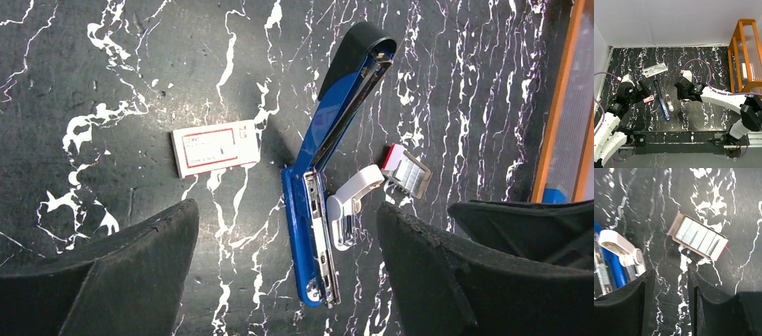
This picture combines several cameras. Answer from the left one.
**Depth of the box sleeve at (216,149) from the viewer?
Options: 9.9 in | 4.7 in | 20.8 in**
9.9 in

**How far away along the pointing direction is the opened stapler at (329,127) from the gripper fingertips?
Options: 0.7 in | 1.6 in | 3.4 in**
3.4 in

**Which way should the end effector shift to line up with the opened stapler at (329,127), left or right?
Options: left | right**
right

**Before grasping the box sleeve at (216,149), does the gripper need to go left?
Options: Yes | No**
Yes

